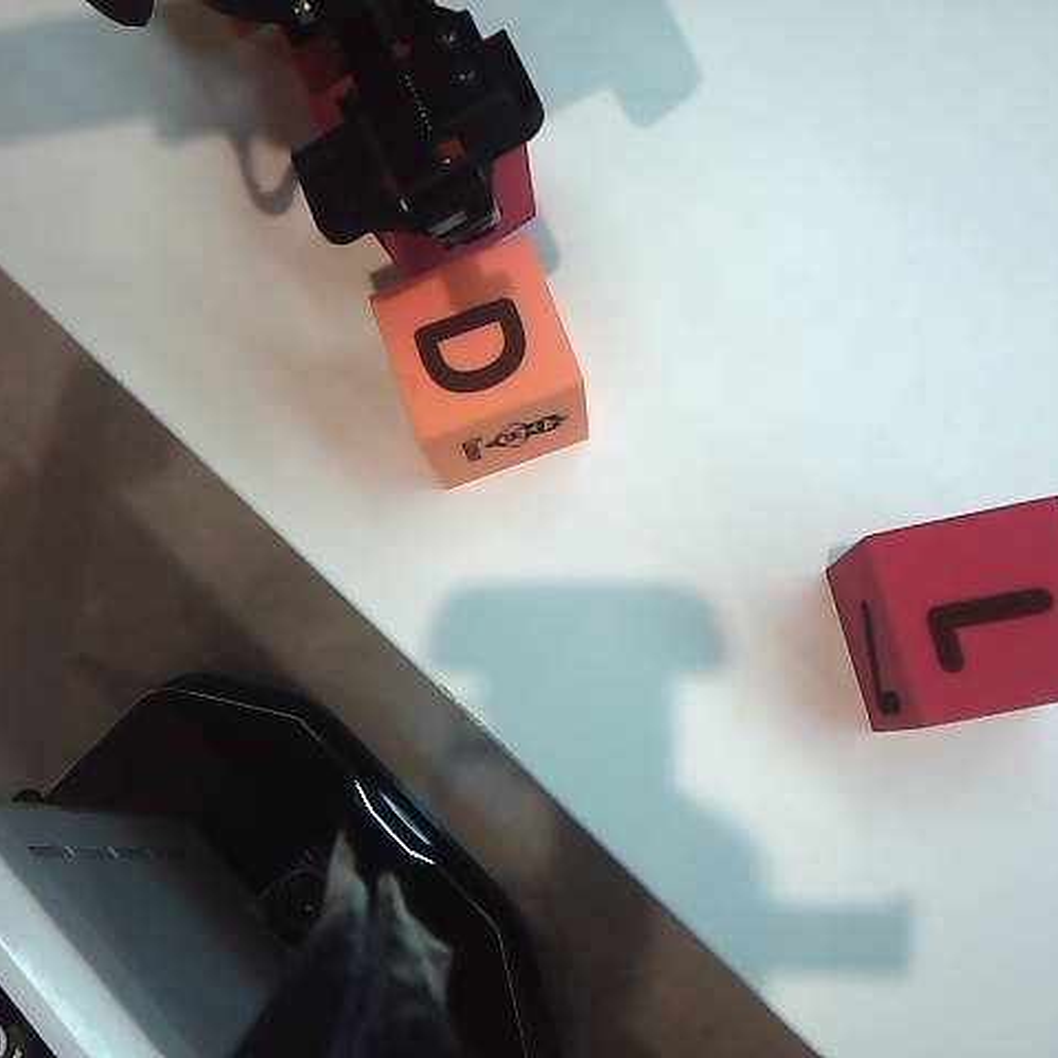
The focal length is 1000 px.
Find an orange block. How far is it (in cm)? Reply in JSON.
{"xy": [472, 329], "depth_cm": 29.1}
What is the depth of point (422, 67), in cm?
22.0
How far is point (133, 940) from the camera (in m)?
0.637
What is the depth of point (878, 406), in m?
0.320
